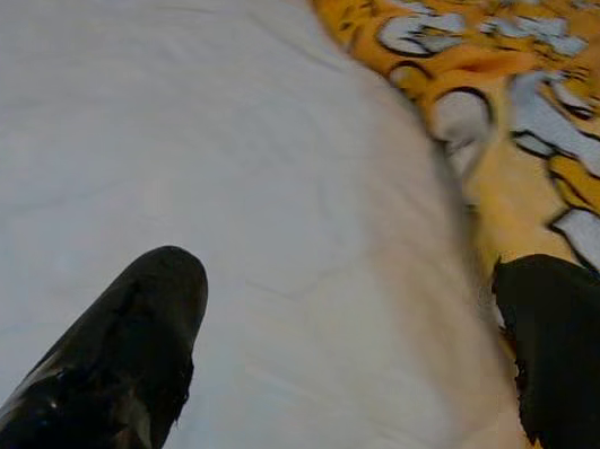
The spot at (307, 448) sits 0.221 m from the camera.
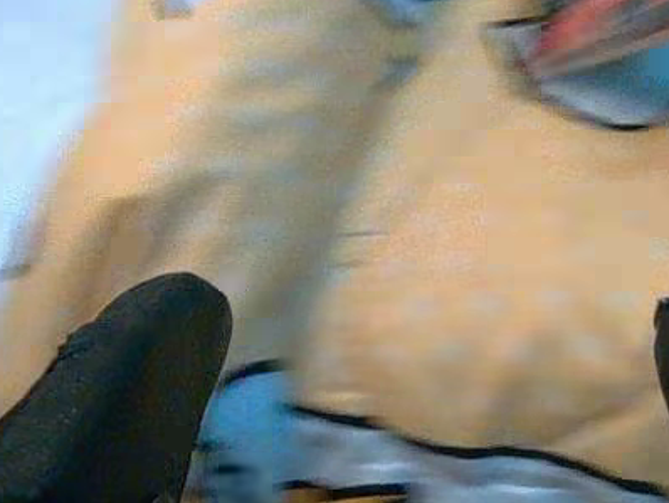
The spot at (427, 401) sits 0.300 m from the camera.
